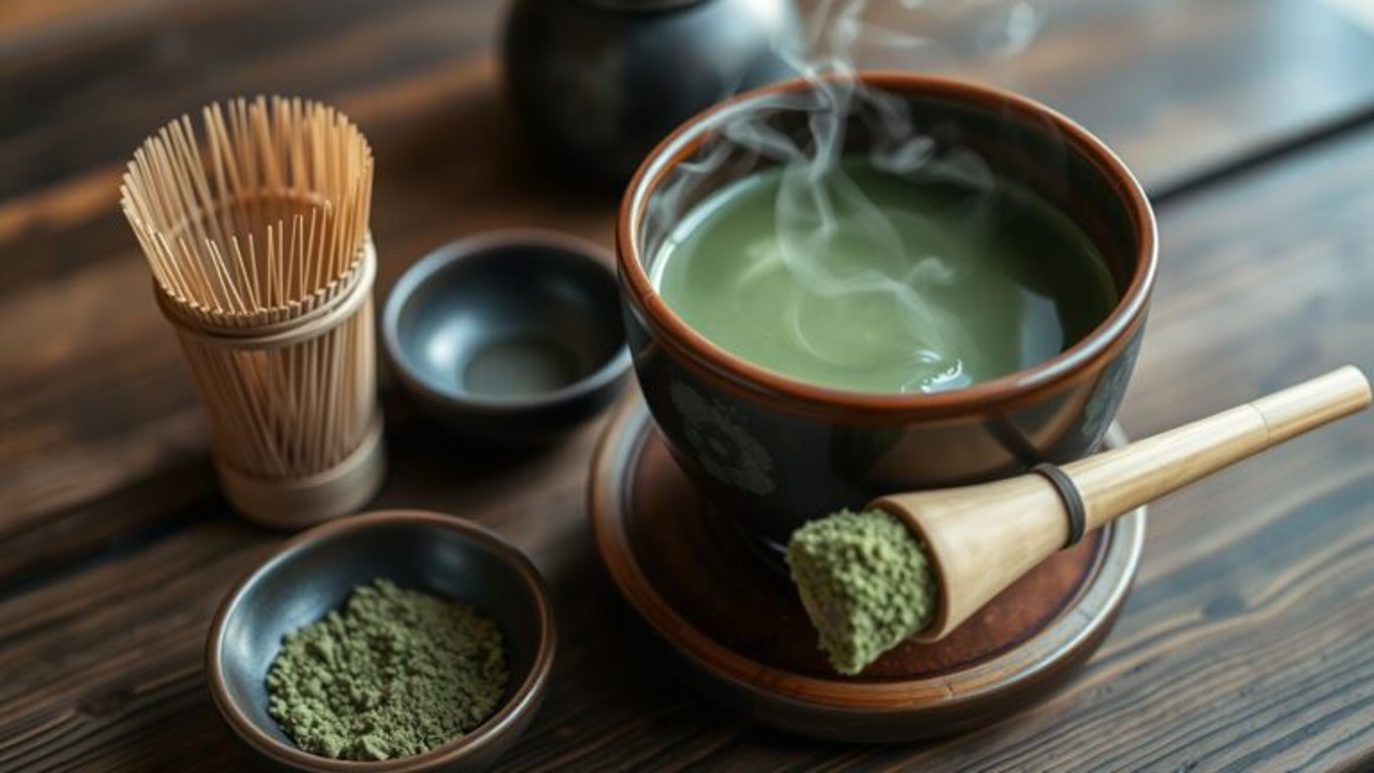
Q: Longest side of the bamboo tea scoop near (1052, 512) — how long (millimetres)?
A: approximately 126 millimetres
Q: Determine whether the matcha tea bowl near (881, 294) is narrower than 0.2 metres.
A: yes
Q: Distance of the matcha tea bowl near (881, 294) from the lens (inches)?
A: approximately 20.1 inches
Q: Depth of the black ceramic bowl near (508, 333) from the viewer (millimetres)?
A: approximately 579 millimetres
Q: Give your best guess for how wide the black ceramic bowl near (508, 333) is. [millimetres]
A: approximately 64 millimetres
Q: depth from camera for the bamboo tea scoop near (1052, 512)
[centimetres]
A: approximately 45.0 centimetres
